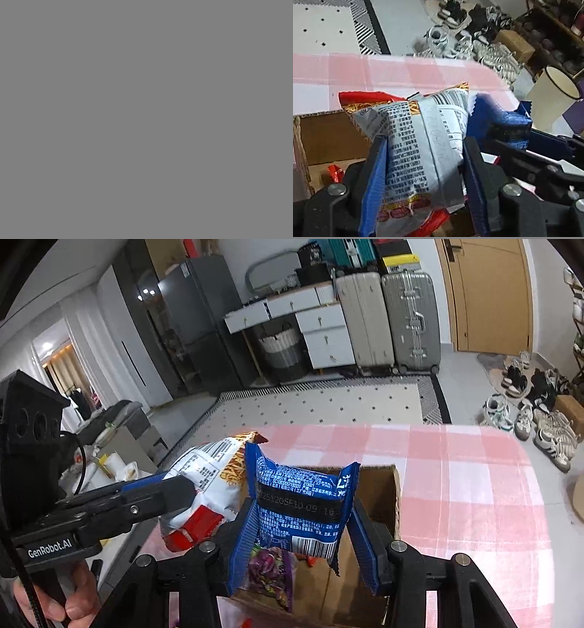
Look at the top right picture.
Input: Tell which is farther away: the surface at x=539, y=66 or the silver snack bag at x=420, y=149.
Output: the surface at x=539, y=66
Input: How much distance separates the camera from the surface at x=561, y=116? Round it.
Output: approximately 195 centimeters
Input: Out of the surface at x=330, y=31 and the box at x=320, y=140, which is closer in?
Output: the box at x=320, y=140
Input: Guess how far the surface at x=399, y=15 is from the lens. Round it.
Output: approximately 205 centimeters
